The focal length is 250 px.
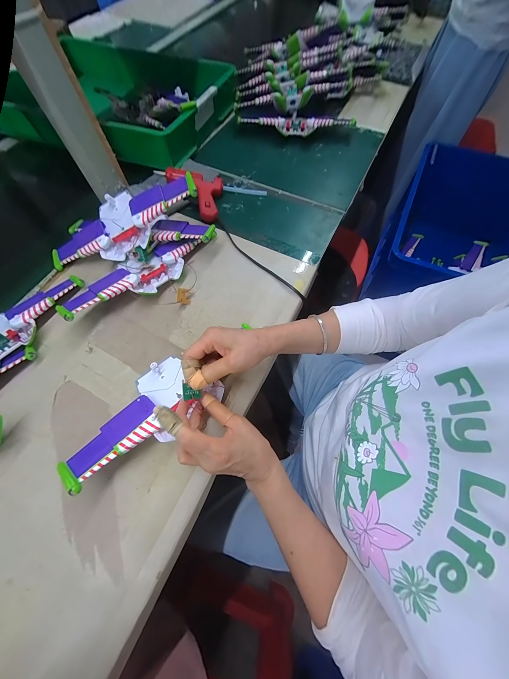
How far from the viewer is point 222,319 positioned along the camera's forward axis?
1.377 feet

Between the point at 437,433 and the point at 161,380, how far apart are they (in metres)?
0.319

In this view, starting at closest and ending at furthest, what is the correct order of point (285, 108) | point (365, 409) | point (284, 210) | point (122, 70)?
point (365, 409) → point (284, 210) → point (285, 108) → point (122, 70)

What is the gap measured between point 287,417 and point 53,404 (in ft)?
1.685

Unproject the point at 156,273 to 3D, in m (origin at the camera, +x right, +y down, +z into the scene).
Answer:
(-0.171, -0.115, 0.435)

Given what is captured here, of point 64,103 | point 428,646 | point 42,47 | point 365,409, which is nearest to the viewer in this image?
point 428,646

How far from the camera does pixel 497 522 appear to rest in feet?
0.479

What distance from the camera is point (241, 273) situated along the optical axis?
0.463 m

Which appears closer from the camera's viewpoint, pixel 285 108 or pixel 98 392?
pixel 98 392

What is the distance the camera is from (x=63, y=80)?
1.142 ft

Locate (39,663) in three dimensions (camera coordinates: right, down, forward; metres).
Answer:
(-0.216, 0.326, 0.250)

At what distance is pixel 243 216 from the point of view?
1.727 feet

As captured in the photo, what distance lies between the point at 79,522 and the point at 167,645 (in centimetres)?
28.6

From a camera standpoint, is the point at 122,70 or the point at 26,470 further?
the point at 122,70

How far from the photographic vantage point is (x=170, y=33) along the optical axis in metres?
0.982

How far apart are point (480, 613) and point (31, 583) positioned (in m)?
0.419

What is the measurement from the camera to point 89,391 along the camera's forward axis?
0.368m

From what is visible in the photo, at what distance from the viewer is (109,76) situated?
77.0 cm

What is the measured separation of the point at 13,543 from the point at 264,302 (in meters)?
0.452

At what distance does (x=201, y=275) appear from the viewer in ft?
1.503

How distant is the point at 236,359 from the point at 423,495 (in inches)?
8.04

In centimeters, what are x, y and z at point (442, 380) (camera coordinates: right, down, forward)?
(14.2, 3.1, 18.8)
